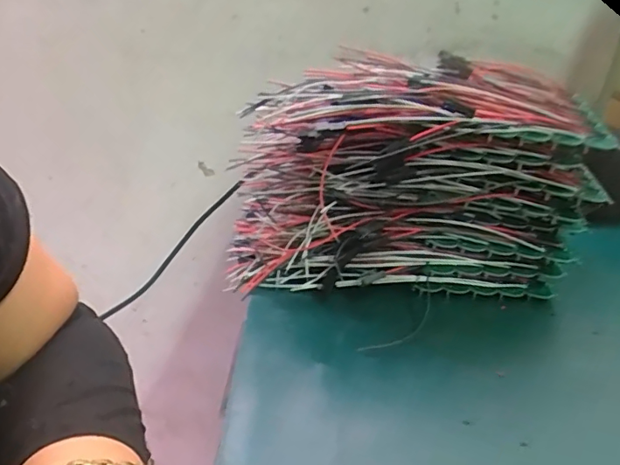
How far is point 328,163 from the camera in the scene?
356 millimetres

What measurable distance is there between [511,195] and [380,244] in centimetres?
8.6

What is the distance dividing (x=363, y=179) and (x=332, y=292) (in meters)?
0.08

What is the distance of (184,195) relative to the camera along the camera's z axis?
652 millimetres

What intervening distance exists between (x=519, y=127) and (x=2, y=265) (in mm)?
273

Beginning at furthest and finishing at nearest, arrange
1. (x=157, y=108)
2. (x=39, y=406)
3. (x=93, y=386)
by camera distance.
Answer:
(x=157, y=108) → (x=93, y=386) → (x=39, y=406)

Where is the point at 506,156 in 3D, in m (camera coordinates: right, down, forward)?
(0.116, -0.045, 0.319)

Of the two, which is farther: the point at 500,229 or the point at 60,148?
the point at 60,148

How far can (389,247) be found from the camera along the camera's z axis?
1.166 ft

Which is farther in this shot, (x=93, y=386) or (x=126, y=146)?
(x=126, y=146)

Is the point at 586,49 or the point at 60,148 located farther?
the point at 60,148

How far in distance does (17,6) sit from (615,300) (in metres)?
0.62

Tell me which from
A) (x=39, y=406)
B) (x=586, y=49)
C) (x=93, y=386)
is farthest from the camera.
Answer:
(x=586, y=49)

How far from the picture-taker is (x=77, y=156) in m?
0.63

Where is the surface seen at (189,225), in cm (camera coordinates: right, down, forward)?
(-14.8, -0.8, 65.8)

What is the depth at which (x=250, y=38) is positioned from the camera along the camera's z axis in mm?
587

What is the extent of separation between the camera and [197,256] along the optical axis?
0.70m

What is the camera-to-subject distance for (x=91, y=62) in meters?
0.59

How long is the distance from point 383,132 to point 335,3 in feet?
0.92

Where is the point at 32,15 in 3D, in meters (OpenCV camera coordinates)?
(-0.295, -0.231, 0.570)

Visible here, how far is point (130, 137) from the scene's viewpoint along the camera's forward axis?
61.9 cm

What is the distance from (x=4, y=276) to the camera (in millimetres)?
225

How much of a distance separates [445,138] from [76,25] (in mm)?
454
